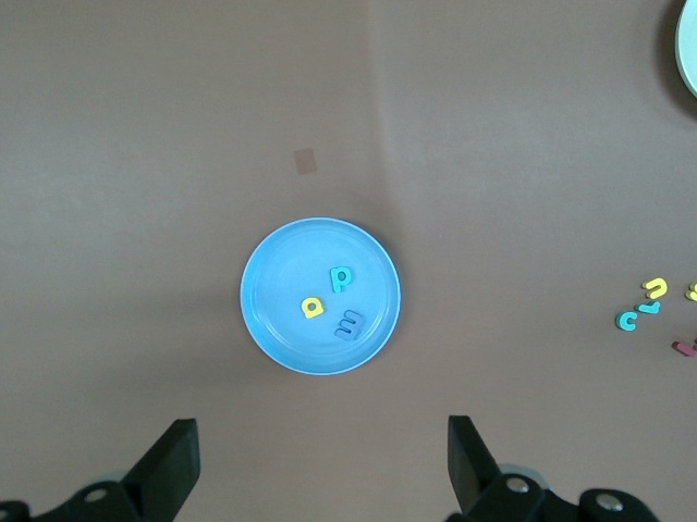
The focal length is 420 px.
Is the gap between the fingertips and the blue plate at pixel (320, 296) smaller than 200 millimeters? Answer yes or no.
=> no
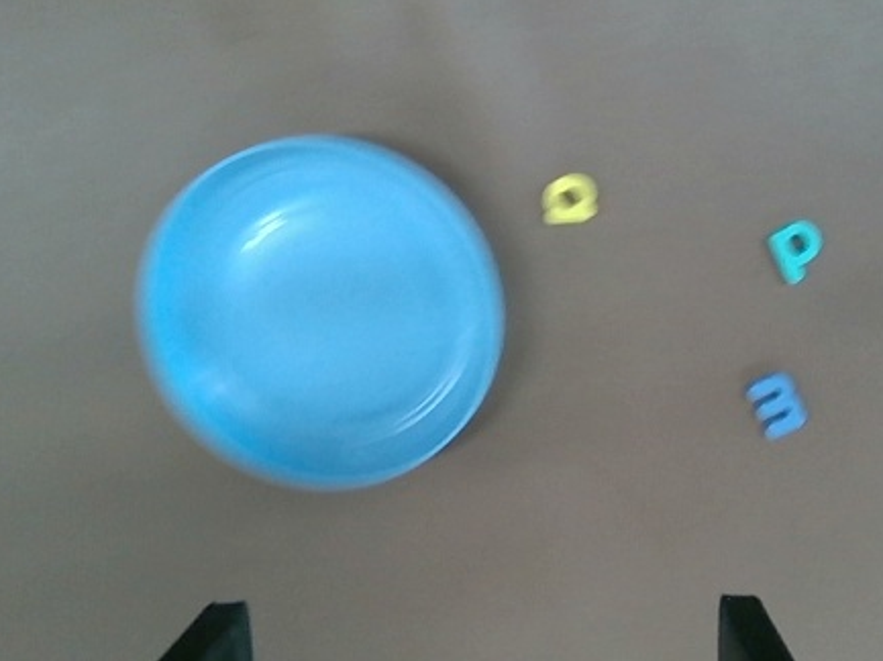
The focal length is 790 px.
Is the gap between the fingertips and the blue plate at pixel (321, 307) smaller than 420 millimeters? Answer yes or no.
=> yes
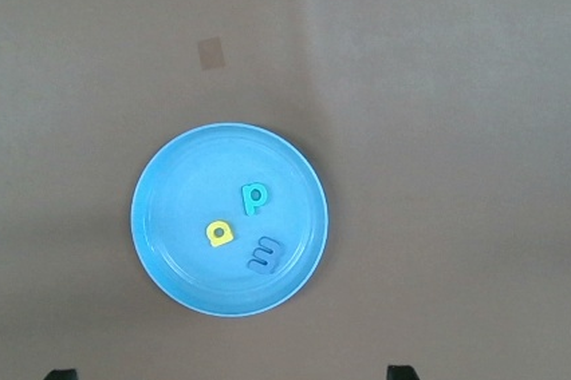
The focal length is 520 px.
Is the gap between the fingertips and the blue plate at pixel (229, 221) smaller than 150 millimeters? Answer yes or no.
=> no
